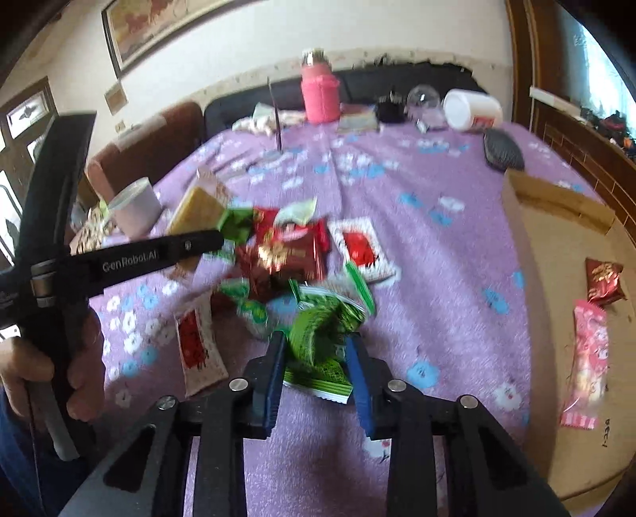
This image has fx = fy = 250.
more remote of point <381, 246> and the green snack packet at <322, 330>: Point <381, 246>
